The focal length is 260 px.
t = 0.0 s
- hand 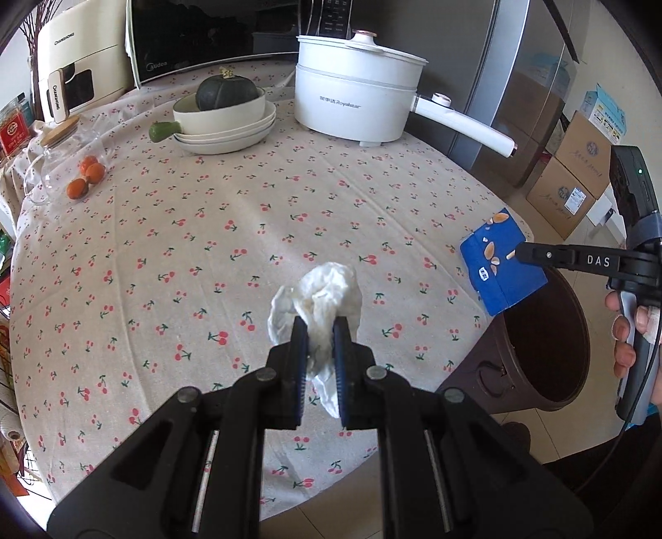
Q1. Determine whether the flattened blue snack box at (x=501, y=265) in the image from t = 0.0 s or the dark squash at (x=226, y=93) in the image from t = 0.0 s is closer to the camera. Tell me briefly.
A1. The flattened blue snack box.

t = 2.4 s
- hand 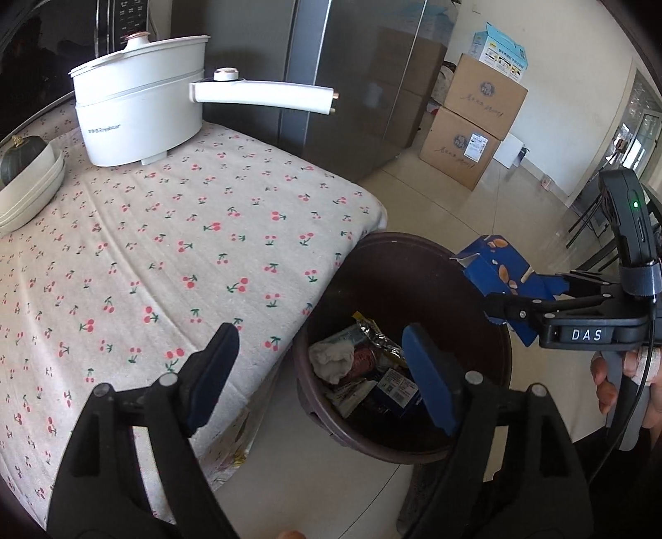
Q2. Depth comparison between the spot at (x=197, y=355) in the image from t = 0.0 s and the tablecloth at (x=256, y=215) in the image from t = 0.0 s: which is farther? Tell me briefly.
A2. I think the tablecloth at (x=256, y=215) in the image from t = 0.0 s.

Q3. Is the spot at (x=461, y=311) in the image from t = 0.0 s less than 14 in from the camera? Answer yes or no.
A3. Yes

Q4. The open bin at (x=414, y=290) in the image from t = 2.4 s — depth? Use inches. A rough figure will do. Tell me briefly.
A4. Roughly 14 in.

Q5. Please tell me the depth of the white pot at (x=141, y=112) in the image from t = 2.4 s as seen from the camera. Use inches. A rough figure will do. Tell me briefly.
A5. Depth: 9 in.

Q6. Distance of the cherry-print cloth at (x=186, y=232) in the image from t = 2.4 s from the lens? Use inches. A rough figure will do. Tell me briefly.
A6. 9 in.

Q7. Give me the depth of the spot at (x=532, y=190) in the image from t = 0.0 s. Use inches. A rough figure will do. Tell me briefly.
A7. The camera is 37 in from the spot at (x=532, y=190) in the image from t = 0.0 s.

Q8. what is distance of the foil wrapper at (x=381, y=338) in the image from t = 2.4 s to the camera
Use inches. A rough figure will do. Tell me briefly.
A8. Estimated at 16 in.

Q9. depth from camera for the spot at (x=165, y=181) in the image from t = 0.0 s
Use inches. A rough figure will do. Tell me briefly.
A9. It's about 12 in away.

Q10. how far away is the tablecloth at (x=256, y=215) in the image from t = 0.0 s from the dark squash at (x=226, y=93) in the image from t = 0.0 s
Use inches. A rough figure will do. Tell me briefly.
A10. Just about 8 in.

